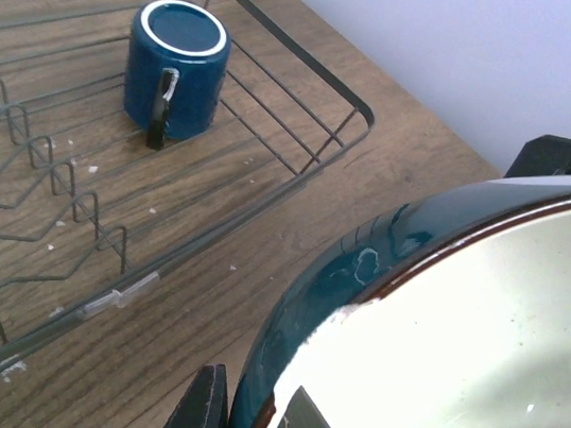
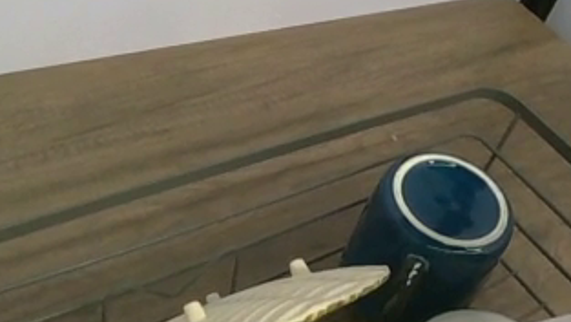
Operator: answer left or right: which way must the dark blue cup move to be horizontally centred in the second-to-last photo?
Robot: right
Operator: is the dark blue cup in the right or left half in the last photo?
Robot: right
